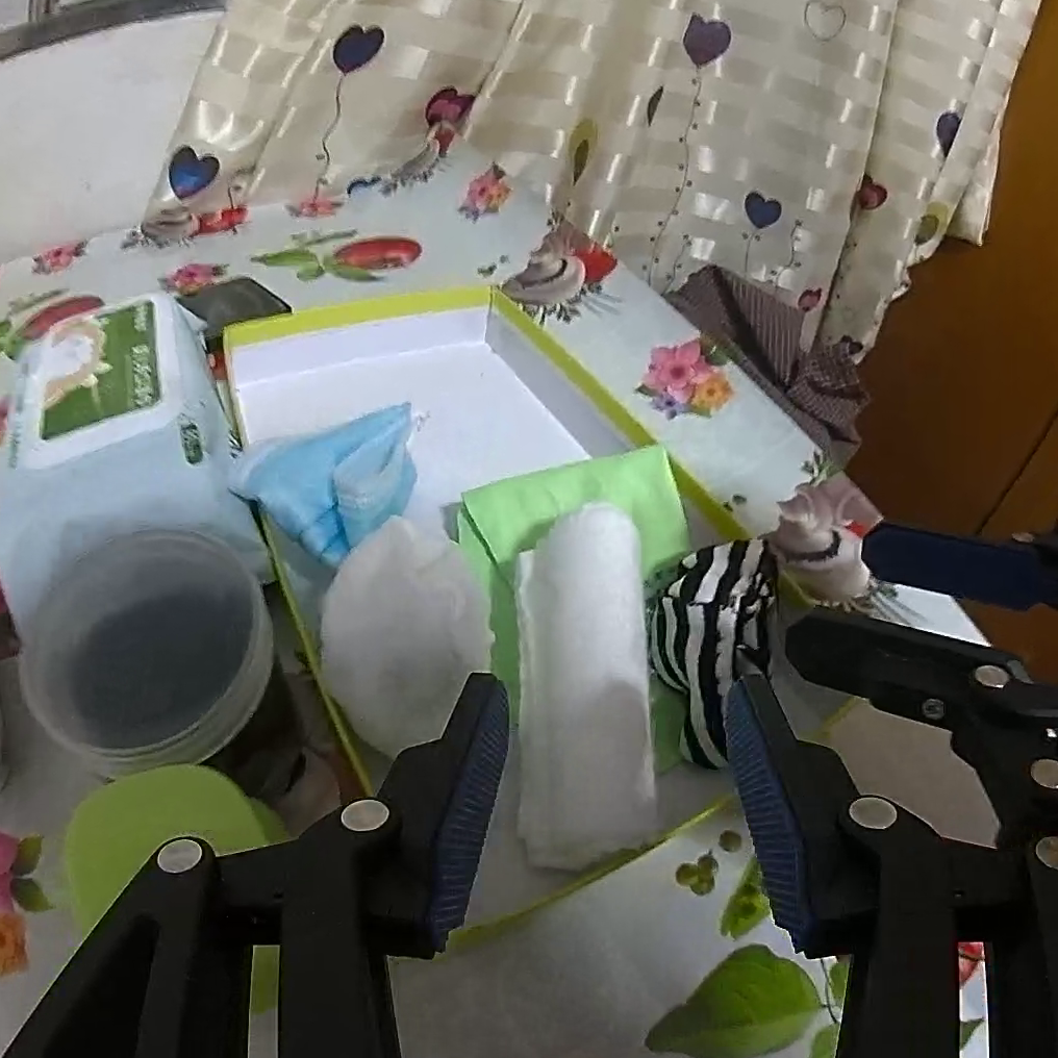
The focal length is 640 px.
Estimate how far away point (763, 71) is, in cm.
58.2
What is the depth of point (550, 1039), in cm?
12.9
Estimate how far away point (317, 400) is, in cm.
28.6
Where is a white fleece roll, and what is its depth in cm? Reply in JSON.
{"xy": [583, 711], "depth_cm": 16.6}
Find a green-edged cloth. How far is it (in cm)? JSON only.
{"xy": [502, 523], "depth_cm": 22.3}
